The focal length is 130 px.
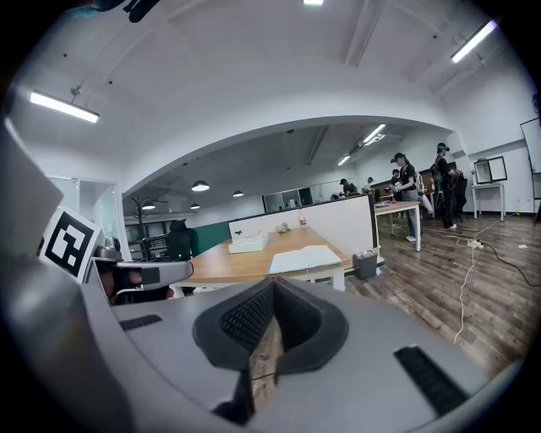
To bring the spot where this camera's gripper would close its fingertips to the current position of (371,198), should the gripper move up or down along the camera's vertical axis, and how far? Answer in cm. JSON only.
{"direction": "up", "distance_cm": 26.3}

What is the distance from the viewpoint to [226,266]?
61.8cm

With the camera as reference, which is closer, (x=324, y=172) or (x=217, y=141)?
(x=217, y=141)

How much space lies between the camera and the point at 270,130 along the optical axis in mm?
1616

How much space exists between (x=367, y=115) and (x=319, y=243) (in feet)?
6.83

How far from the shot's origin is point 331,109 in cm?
141.2

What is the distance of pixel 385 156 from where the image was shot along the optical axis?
3.57 metres

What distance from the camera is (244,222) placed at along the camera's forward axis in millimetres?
1506

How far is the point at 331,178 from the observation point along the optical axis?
4.93 metres

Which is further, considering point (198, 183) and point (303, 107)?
point (198, 183)

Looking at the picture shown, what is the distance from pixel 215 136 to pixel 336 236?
2.10 meters

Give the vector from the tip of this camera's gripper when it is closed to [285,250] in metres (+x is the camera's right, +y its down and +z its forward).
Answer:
(0.075, 0.154, 0.625)

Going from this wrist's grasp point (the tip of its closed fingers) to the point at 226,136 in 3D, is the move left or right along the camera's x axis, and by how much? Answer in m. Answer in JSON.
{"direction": "left", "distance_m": 0.649}

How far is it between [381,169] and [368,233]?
14.016 ft

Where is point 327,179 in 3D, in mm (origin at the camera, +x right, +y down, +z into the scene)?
(2220, -1477, 4942)

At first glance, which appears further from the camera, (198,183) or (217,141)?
(198,183)

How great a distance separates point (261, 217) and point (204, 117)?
1.80m

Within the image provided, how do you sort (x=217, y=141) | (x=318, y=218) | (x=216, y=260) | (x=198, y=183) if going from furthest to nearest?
(x=198, y=183)
(x=217, y=141)
(x=318, y=218)
(x=216, y=260)

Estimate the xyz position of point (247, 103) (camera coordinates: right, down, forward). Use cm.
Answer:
(-38.6, -163.8, 149.8)

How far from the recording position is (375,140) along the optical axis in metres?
3.35

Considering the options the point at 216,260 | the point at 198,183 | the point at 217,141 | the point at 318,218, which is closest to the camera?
the point at 216,260

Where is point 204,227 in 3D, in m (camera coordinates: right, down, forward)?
(-0.948, 0.160, 1.638)

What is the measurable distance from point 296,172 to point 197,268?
498.2cm

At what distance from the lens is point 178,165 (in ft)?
6.10

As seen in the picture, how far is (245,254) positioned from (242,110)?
6.356 feet

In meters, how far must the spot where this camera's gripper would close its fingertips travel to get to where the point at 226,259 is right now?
0.74

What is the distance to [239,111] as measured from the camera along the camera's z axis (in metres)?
1.52
